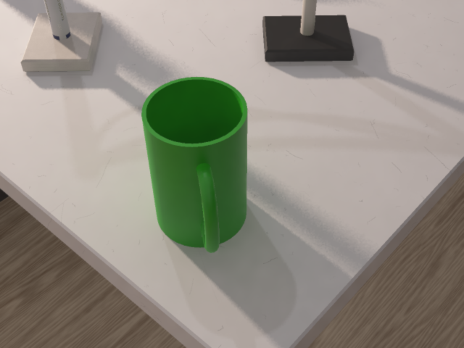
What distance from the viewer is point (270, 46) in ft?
2.121

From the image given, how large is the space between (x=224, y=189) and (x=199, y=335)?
102mm

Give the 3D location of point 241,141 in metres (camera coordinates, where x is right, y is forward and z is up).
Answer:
(0.007, 0.438, 0.022)

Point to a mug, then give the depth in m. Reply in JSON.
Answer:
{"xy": [190, 164], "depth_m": 0.426}

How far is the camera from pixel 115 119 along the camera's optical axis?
1.952 ft

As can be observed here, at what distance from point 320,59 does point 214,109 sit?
0.210 meters

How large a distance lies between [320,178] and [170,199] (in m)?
0.144

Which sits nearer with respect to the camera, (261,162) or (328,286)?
(328,286)

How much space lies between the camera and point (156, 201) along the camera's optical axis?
0.484 meters

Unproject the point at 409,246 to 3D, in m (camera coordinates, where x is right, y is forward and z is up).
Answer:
(0.408, 1.467, -0.167)

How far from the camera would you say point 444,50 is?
663mm

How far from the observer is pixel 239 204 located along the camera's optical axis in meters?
0.481

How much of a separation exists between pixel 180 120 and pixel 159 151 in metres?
0.064

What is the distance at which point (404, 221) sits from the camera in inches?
20.06

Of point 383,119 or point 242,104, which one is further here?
point 383,119

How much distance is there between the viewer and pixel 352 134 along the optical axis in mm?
578

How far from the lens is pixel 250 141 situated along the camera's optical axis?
1.881 ft
